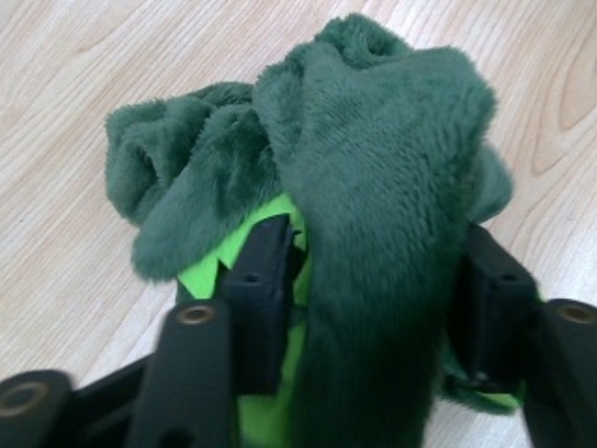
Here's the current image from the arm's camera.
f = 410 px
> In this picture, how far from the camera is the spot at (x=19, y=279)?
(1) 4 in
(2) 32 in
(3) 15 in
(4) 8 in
(4)
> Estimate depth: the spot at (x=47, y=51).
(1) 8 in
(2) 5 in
(1)
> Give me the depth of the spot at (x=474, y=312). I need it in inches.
3 in
